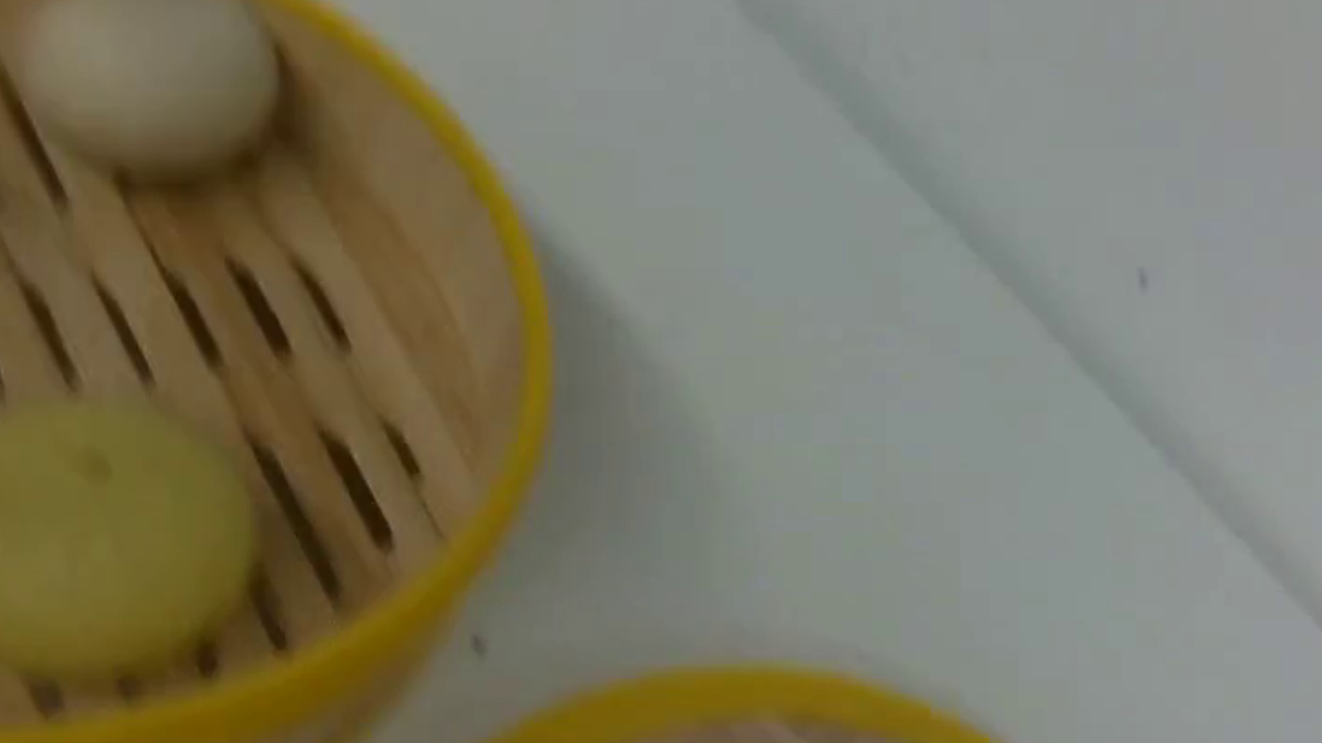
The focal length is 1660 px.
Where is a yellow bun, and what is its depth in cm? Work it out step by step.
Pixel: (85, 530)
Endpoints: (80, 401), (80, 677)
Size in pixels = 677 - 401 = 276 px
Physical size ≈ 4.9 cm
Distance from the camera = focal length × physical size / size in pixels = 1660 × 4.9 / 276 = 29.5 cm
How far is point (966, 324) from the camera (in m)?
0.540
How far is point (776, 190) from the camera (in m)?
0.533
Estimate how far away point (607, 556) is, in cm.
41.5
